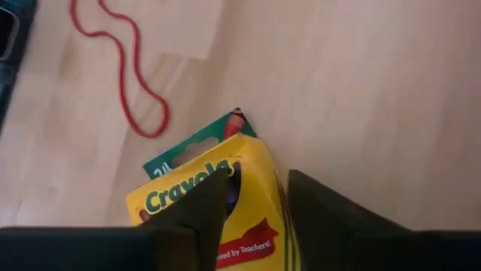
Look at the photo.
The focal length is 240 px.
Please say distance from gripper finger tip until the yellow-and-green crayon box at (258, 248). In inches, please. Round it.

1

